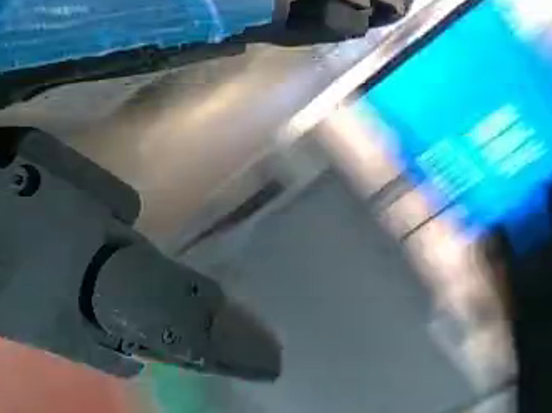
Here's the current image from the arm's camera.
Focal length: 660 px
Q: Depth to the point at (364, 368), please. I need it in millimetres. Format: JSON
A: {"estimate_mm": 1107}
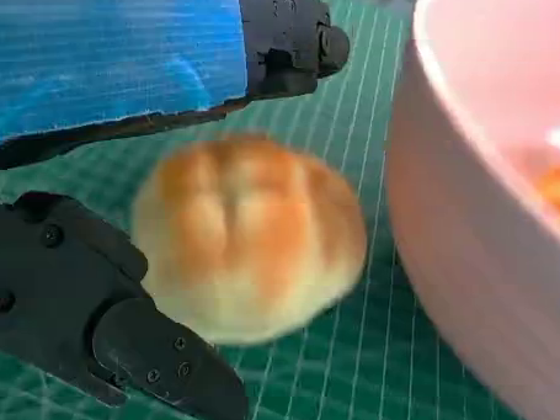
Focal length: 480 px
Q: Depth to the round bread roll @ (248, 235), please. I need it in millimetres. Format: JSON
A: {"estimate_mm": 135}
